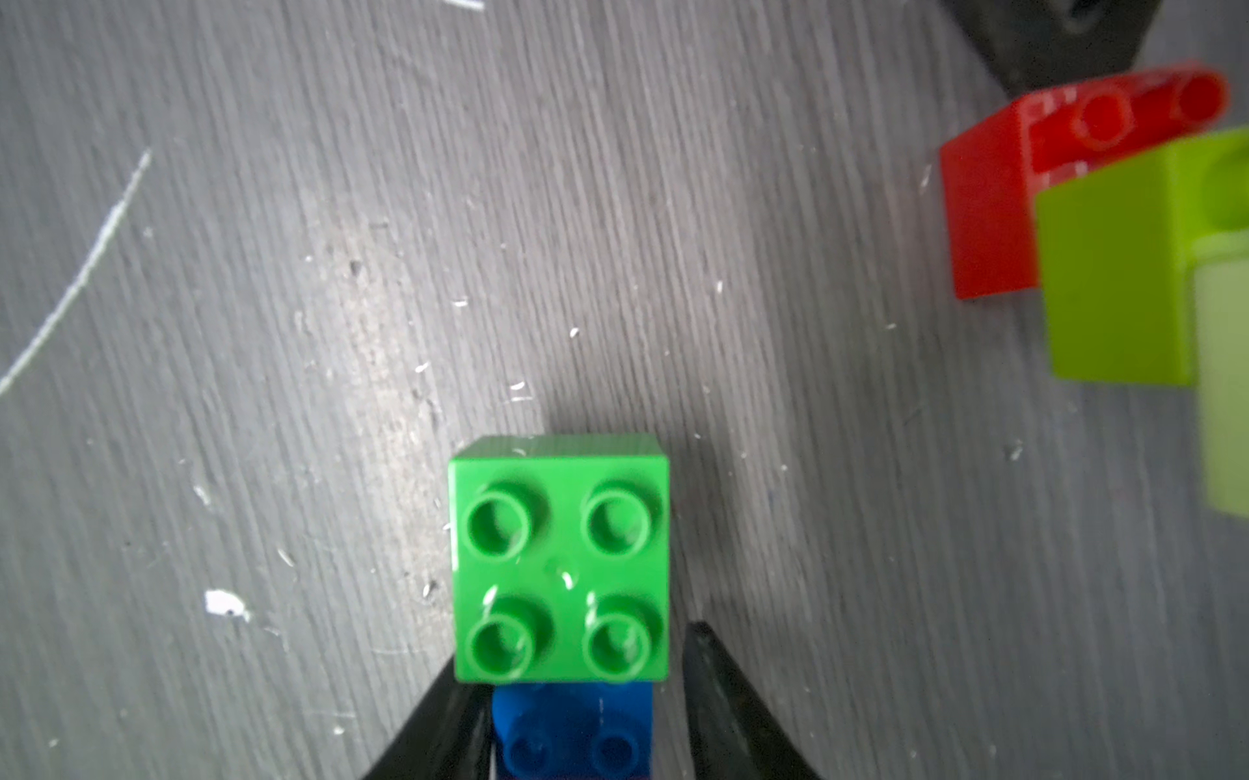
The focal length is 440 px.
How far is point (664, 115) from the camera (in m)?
0.09
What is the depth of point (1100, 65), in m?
0.08
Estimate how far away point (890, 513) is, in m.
0.10
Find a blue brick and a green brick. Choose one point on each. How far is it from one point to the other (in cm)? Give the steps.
Blue brick: pixel (574, 729), depth ≈ 7.6 cm
Green brick: pixel (561, 554), depth ≈ 6.6 cm
Gap in the image plane ≈ 3.2 cm
Depth gap = 7.6 − 6.6 = 1.0 cm
Straight-line distance = √(gap in the image plane² + depth gap²) = √(3.2² + 1.0²) = 3.4 cm
